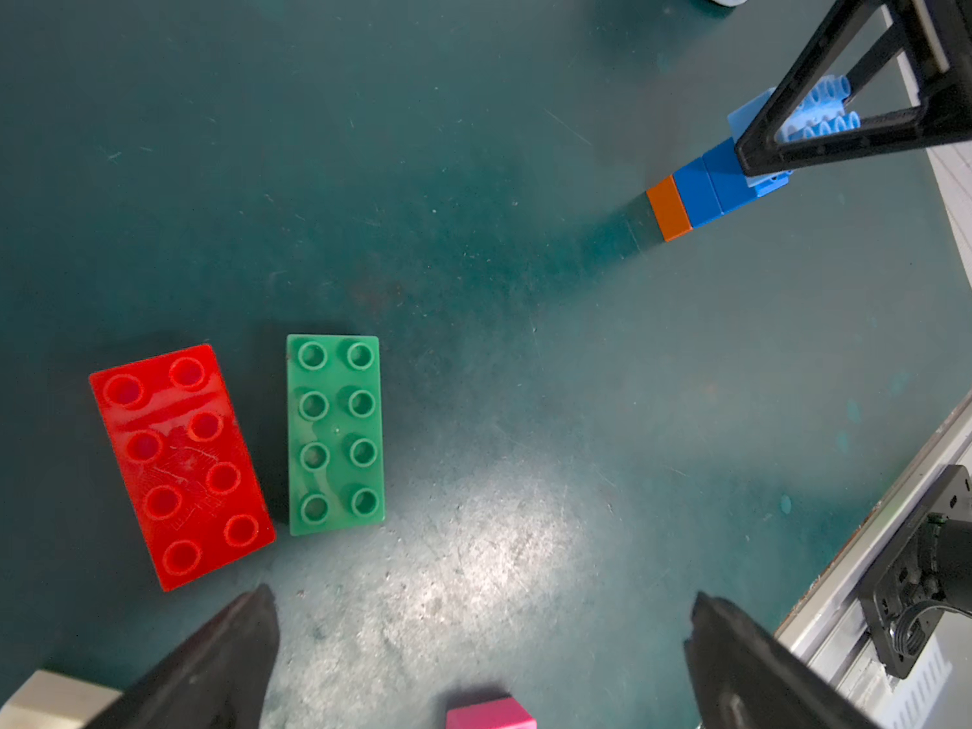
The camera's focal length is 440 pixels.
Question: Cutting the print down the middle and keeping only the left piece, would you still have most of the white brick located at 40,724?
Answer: yes

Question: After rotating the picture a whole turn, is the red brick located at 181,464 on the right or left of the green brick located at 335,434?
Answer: left

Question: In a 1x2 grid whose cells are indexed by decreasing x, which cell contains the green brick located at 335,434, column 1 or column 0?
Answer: column 1

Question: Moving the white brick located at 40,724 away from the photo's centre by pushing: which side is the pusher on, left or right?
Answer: right

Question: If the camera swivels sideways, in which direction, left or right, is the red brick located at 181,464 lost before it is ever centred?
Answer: right

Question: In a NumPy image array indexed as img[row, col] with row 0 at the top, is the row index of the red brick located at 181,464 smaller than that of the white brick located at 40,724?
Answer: yes

